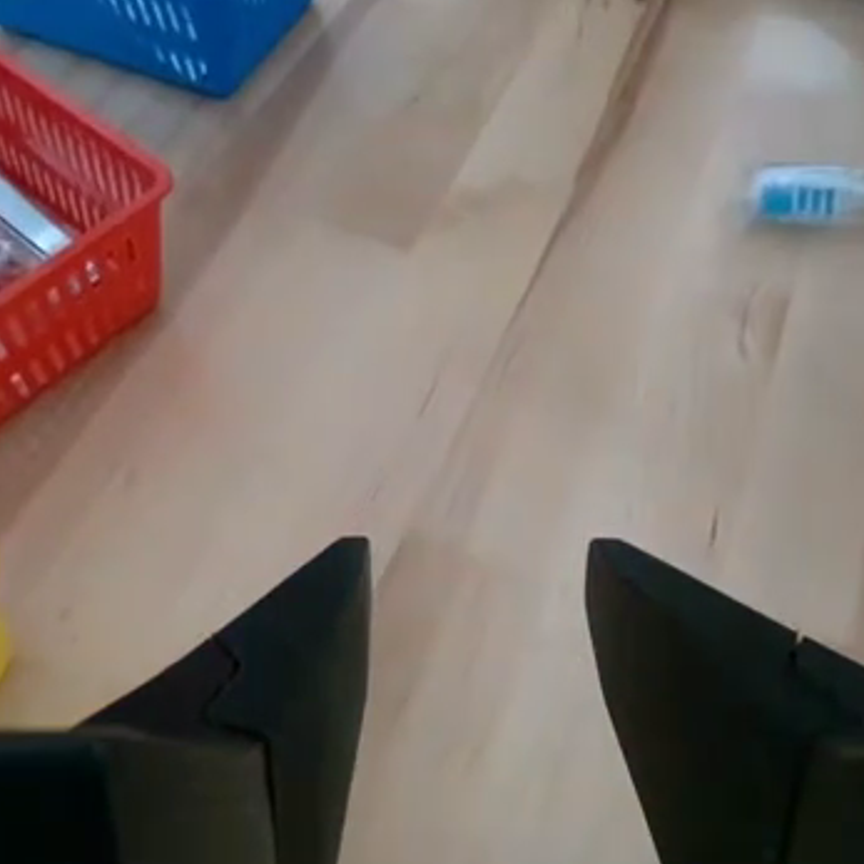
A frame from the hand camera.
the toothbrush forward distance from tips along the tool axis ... 231 mm
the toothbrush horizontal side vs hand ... right
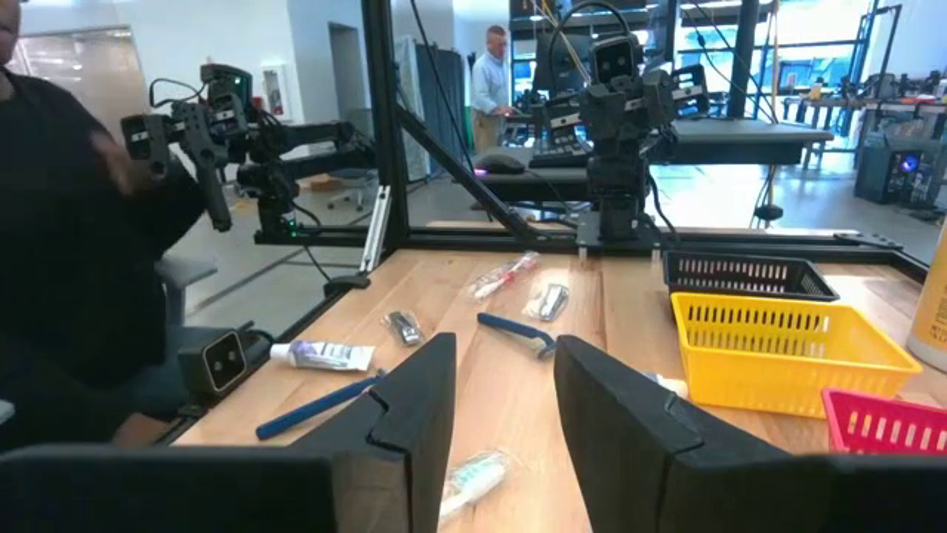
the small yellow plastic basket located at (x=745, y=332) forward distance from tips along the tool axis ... 301 mm
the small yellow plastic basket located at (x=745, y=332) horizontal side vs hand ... right
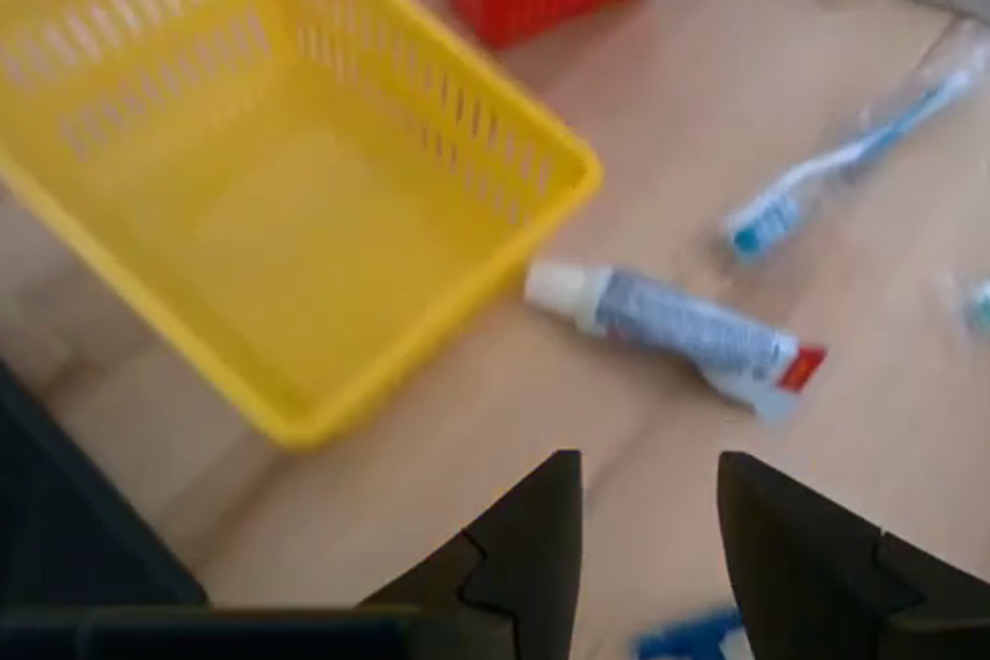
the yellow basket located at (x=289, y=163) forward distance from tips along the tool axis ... 143 mm
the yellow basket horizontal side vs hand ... left
